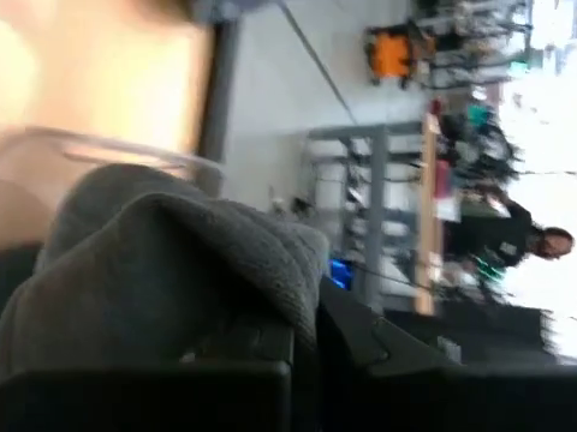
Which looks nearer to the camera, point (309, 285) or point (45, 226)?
point (309, 285)

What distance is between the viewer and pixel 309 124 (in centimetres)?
292.3

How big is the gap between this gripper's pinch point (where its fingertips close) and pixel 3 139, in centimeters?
21.2

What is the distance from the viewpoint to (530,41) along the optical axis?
4.012 m

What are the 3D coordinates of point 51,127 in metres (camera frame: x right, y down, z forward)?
(-0.157, -0.059, 0.243)

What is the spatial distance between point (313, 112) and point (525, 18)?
2715 mm

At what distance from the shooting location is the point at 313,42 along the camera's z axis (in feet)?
9.180

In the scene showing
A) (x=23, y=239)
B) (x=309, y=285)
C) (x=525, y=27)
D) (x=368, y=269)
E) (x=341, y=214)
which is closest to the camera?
(x=309, y=285)

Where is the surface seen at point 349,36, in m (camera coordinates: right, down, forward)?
(0.533, -1.598, 3.490)

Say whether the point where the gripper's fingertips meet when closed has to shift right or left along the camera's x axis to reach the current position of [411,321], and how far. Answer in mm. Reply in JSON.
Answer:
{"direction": "right", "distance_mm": 807}

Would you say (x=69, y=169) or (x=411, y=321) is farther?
(x=411, y=321)

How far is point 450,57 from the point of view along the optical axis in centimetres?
433.6

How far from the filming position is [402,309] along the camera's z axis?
261.7 centimetres

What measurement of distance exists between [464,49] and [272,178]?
309.8 cm

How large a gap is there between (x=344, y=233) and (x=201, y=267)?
2.712m

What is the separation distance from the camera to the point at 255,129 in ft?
7.393

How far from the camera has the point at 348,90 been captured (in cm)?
345.8

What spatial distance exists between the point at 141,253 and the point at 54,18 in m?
0.241

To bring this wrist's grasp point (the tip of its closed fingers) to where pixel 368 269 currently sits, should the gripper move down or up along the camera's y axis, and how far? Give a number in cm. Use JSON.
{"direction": "down", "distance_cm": 31.7}

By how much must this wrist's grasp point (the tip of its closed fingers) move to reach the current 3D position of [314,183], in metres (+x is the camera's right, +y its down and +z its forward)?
(0.191, -0.273, 2.897)

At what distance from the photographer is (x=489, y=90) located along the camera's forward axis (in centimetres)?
413.0

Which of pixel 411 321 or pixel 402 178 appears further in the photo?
pixel 402 178

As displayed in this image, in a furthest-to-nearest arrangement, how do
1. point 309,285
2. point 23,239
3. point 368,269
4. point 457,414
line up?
1. point 368,269
2. point 23,239
3. point 309,285
4. point 457,414

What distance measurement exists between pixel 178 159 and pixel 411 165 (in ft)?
10.178

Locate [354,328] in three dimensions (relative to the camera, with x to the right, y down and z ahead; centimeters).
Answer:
(1.2, 2.0, 7.0)

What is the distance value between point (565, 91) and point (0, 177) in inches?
176.90

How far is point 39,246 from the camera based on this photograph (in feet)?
0.772
